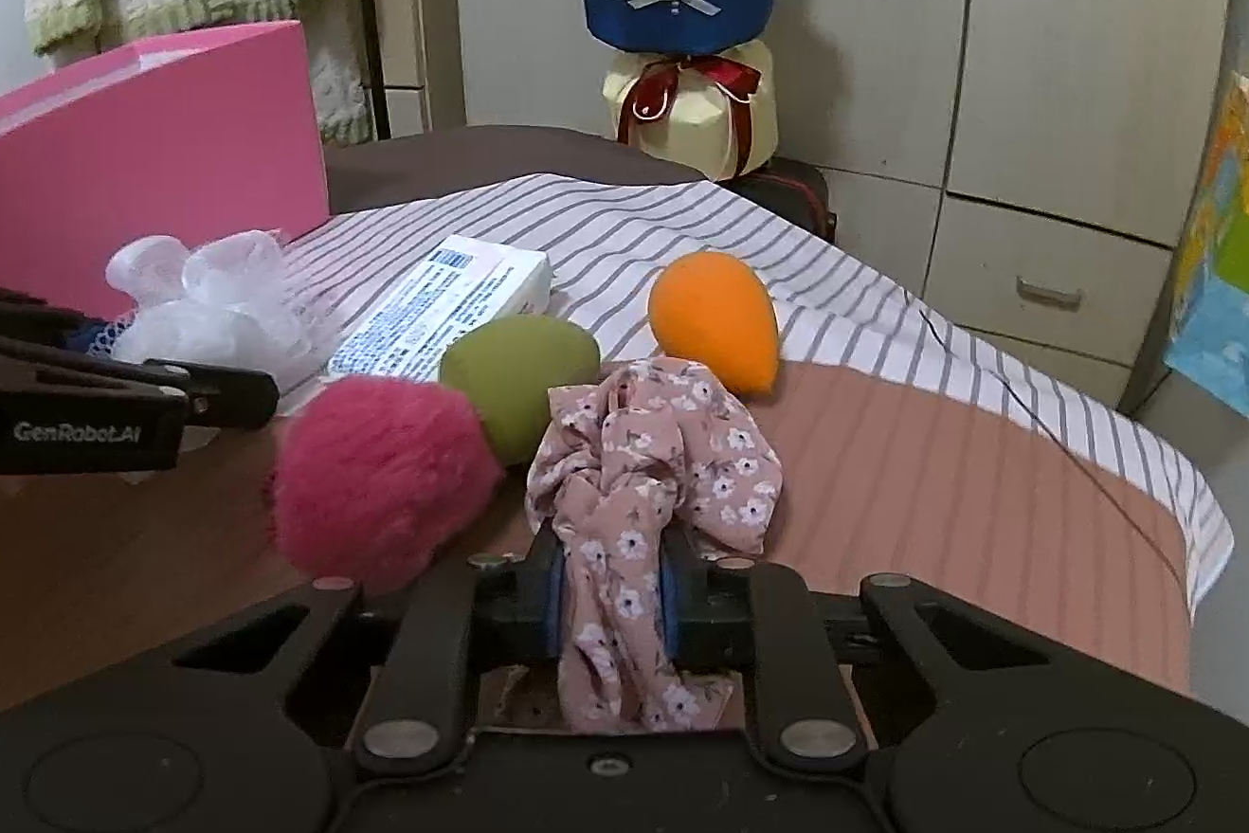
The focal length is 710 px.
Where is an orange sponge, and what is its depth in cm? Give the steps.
Position in the image: (716, 318)
Edge pixels: (653, 279), (781, 352)
Size in pixels = sqrt((781 - 653)^2 + (352 - 279)^2) = 147 px
True size: about 4.8 cm
Distance from the camera = focal length * true size / size in pixels = 710 * 4.8 / 147 = 23.2 cm
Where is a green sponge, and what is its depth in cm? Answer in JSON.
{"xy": [523, 380], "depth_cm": 18.7}
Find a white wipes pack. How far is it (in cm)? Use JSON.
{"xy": [447, 298], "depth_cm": 23.0}
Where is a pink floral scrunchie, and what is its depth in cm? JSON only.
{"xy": [655, 464], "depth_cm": 12.9}
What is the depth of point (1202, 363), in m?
0.411
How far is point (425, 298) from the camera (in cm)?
23.2
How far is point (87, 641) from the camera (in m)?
0.144
